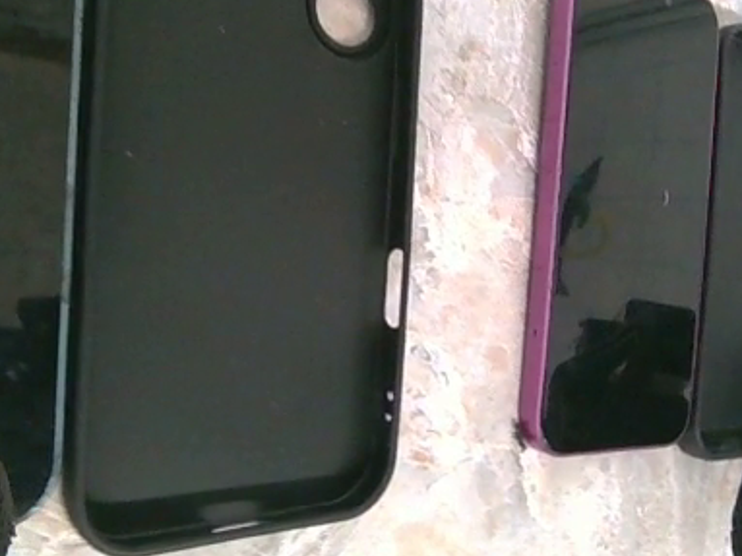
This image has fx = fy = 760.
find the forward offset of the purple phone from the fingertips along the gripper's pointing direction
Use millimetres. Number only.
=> 142
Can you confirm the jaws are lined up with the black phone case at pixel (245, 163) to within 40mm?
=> Yes.
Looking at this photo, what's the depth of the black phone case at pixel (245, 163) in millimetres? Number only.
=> 163
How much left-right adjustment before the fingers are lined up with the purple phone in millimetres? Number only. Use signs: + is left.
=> -77
